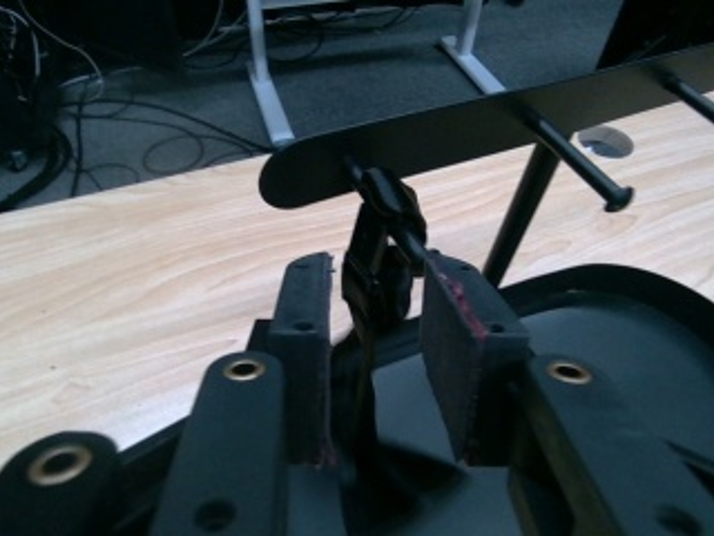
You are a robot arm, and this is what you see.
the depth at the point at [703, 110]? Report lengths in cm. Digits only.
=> 17.5
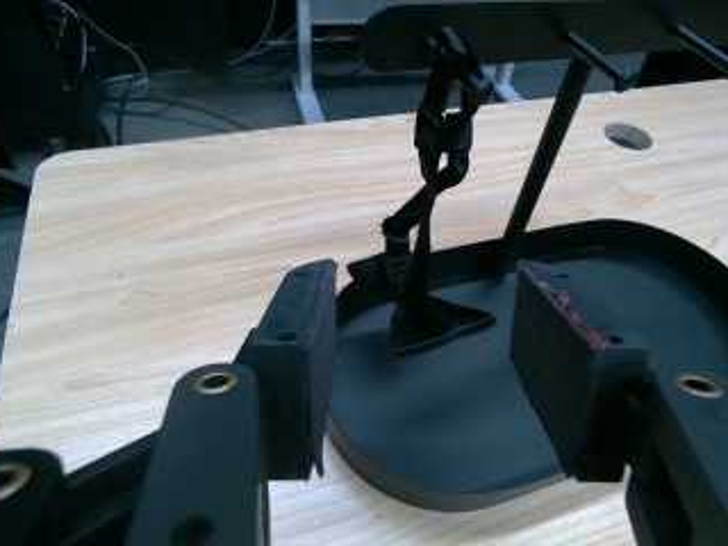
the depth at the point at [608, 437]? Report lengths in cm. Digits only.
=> 7.4
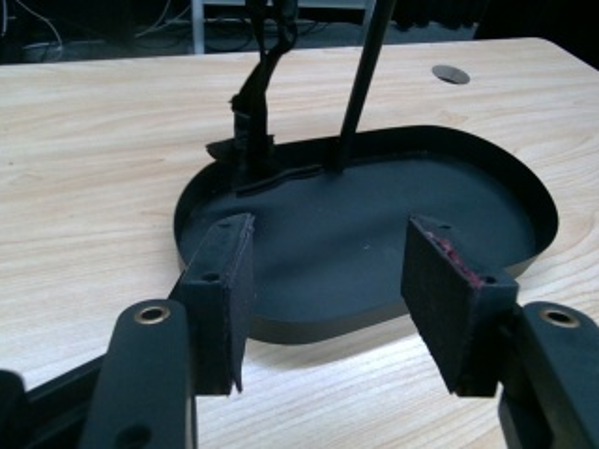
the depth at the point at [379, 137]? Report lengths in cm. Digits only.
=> 35.7
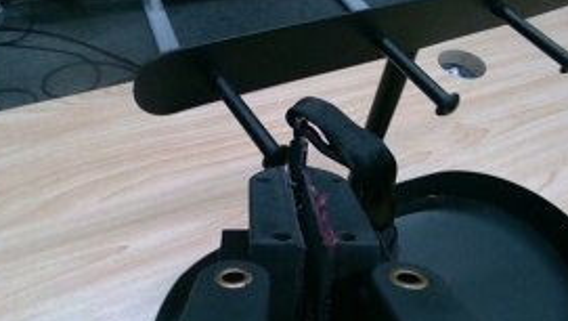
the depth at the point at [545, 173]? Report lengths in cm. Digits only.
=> 39.6
